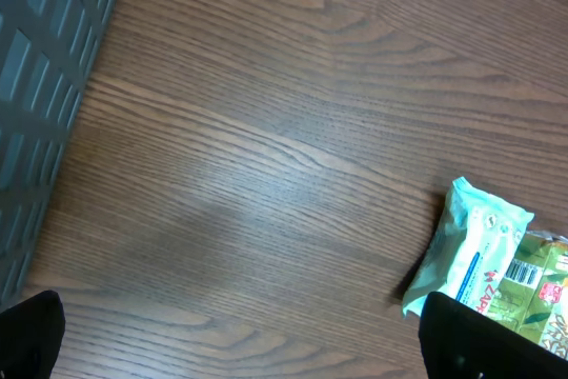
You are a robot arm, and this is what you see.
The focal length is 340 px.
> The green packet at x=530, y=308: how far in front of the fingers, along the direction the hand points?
about 14.6cm
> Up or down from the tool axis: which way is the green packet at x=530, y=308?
down
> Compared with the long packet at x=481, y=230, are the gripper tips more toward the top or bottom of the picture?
bottom
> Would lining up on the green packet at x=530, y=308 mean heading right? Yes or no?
yes
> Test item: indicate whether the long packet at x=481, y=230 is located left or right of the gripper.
right
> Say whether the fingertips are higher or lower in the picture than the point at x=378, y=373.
higher
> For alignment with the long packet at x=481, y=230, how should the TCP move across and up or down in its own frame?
right 19.8cm, down 7.7cm
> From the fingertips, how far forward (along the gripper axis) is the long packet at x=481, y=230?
about 16.1cm
